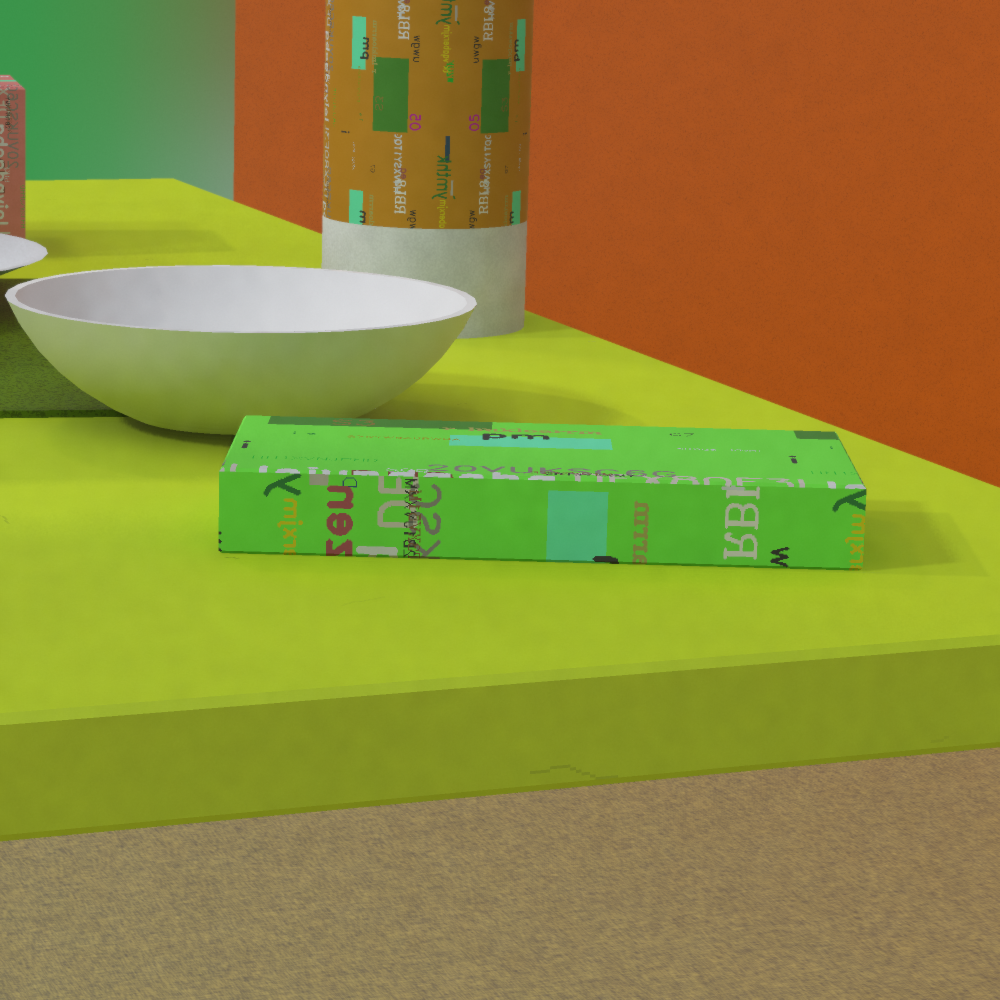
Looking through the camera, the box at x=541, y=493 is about 32 inches away.
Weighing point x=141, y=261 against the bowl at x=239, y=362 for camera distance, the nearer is the bowl at x=239, y=362.
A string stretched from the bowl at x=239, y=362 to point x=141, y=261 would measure 17 inches.
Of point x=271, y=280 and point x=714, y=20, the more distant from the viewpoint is point x=714, y=20.
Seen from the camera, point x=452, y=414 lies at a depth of 40 inches.
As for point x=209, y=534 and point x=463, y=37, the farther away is point x=463, y=37.
